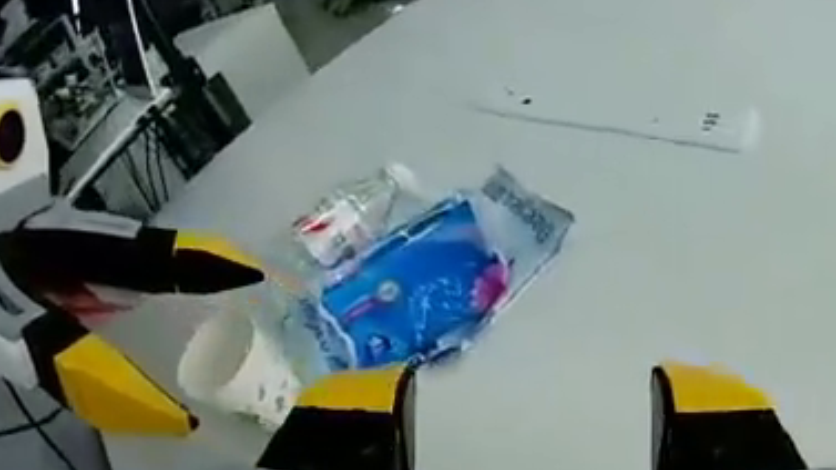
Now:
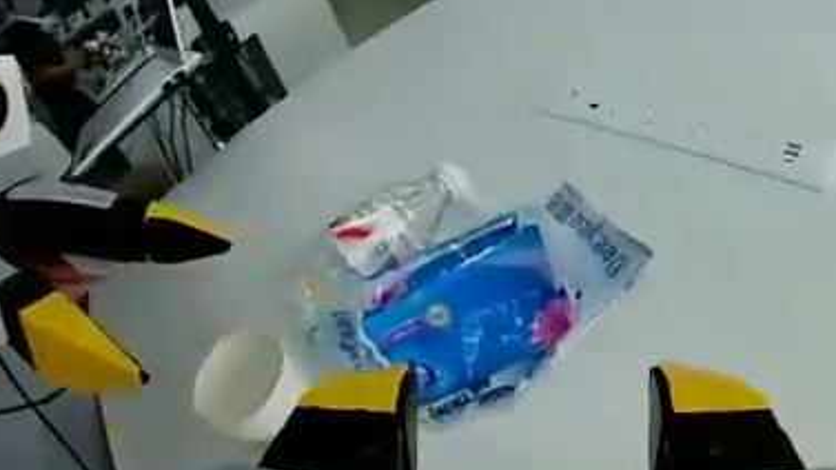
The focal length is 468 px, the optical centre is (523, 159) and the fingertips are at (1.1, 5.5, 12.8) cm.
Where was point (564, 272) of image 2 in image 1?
[496, 242]
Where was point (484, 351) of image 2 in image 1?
[431, 318]
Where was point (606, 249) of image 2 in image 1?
[535, 219]
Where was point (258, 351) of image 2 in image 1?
[232, 328]
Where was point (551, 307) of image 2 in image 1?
[486, 273]
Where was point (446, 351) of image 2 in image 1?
[398, 322]
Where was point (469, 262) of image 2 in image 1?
[412, 241]
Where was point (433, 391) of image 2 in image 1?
[388, 356]
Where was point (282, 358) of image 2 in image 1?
[253, 332]
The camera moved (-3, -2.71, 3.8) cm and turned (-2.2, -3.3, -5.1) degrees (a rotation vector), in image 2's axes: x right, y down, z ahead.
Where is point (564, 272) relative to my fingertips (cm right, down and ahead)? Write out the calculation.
Same point in image 1: (496, 242)
Lens distortion: small
With the camera's turn undone = (496, 242) rotated by (2.2, 3.3, 5.1) degrees = (517, 222)
Parallax in y = 222 − 272 = -50 px
Pixels from centre = 222 − 159 = 63 px
Depth = (focal length × move down − pixels from centre × move ahead) ÷ parallax = (468 × (-2.71) − 63 × 3.8) ÷ (-50) = (-1268.28 − 239.4) ÷ (-50) = -1507.68 ÷ (-50) = 30.2 cm
Right of the camera ≈ 2.7 cm
Down from the camera ≈ 7.5 cm
Offset = (right, down, depth) − fingertips = (2.7, 7.5, 30.2) − (1.1, 5.5, 12.8) = (1.6, 2.0, 17.4) cm
Is that point where the fingertips would close? no
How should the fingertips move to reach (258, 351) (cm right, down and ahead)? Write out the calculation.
Same point in image 1: (232, 328)
Lens distortion: too large to triangulate
Depth by eye ≈ 22.3 cm
Right of the camera ≈ -15.4 cm
Down from the camera ≈ 11.2 cm
Offset = (right, down, depth) − fingertips = (-15.4, 11.2, 22.3) − (1.1, 5.5, 12.8) = (-16.5, 5.7, 9.5) cm
Is that point where the fingertips would close? no
